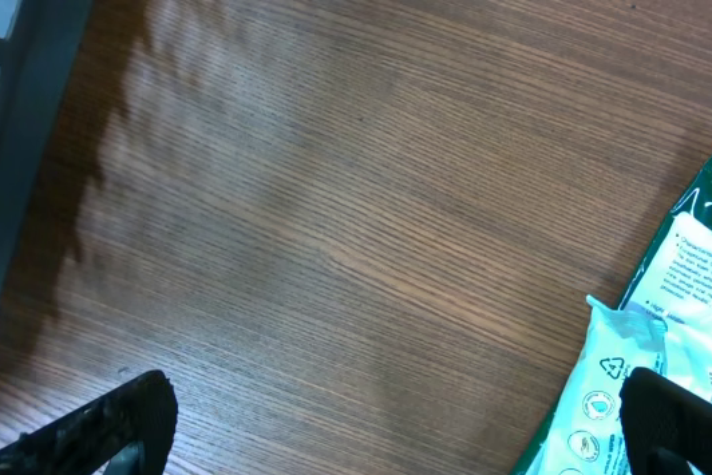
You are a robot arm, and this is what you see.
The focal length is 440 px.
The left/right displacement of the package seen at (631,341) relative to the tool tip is 9.6cm right.
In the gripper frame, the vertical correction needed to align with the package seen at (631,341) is 4.4cm down.
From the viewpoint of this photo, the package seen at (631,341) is 18.0cm away.
